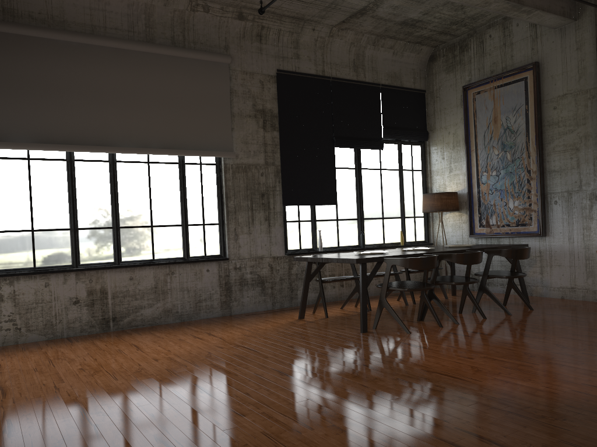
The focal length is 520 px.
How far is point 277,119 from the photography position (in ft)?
31.2

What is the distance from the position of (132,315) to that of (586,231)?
24.8ft

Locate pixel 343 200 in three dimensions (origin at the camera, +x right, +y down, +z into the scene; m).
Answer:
(0.90, -0.80, 10.39)

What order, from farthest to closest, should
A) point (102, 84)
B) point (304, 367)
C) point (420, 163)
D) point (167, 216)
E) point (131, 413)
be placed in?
point (420, 163) → point (167, 216) → point (102, 84) → point (304, 367) → point (131, 413)

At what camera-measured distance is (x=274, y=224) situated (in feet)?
31.0

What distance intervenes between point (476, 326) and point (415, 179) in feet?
16.8

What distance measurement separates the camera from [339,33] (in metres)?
10.0

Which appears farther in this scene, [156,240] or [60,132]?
[156,240]

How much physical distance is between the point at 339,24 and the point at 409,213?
418 centimetres

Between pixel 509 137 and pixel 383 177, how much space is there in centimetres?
257

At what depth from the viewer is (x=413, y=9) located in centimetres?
921

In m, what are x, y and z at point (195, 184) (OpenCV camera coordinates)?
(-1.76, -0.94, 8.77)

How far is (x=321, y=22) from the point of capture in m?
9.62

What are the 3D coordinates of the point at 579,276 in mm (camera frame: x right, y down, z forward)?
(4768, 623, 8777)

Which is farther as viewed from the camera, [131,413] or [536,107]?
[536,107]

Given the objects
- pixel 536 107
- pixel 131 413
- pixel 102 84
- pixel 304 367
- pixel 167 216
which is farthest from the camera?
pixel 536 107

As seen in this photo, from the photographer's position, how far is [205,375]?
515cm

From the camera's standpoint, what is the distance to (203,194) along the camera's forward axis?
885 centimetres

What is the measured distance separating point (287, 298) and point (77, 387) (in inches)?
198

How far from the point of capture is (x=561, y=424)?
3.51 meters

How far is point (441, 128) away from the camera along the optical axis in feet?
36.8

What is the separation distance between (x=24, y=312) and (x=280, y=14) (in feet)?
21.1

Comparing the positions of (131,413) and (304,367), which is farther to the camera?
(304,367)
